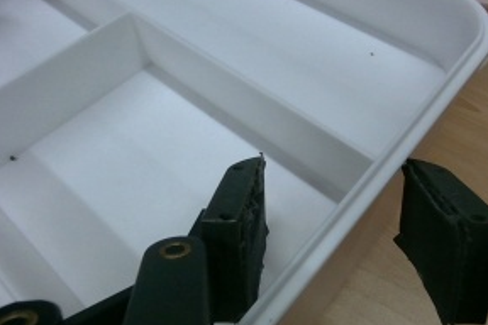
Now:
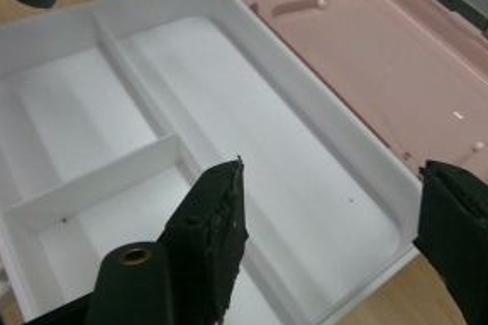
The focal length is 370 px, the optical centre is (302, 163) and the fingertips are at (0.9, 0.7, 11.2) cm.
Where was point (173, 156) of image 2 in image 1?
[136, 55]
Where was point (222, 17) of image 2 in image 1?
out of view
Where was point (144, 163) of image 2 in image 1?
[93, 67]
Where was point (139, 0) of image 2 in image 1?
out of view
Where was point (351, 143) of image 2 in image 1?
out of view
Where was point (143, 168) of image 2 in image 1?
[95, 75]
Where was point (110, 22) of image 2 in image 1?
out of view
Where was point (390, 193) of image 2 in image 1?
[419, 33]
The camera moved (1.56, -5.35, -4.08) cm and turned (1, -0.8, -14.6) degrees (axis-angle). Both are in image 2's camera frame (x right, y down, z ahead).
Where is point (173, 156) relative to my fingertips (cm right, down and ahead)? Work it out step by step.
In image 1: (136, 55)
Lens distortion: small
Corrected for the turn = (136, 55) rotated by (-1, 0.8, 14.6) degrees = (174, 25)
Parallax in y = 25 - 156 = -131 px
Pixels from centre = 25 - 163 = -138 px
Depth = (focal length * move down - pixels from centre * move ahead) / parallax = (370 * (-5.35) - (-138) * (-4.08)) / (-131) = (-1979.5 - 563.04) / (-131) = -2542.54 / (-131) = 19.4 cm
Right of the camera = (x - centre x) * depth / focal length = (173 - 302) * 19.4 / 370 = -6.8 cm
Down from the camera = (y - centre y) * depth / focal length = (156 - 163) * 19.4 / 370 = -0.4 cm
From the fingertips = (right, down, depth) - fingertips = (-6.8, -0.4, 19.4) - (0.9, 0.7, 11.2) = (-7.7, -1.1, 8.2) cm
Would closing now pinch that exact spot? no
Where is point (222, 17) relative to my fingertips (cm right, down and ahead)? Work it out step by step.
In image 1: out of view, so can't triangulate
Depth ≈ 25.1 cm
Right of the camera = (x - centre x) * depth / focal length = (222 - 302) * 25.1 / 370 = -5.4 cm
Down from the camera = (y - centre y) * depth / focal length = (17 - 163) * 25.1 / 370 = -9.9 cm
From the fingertips = (right, down, depth) - fingertips = (-5.4, -9.9, 25.1) - (0.9, 0.7, 11.2) = (-6.3, -10.6, 13.9) cm
Would closing now pinch that exact spot? no
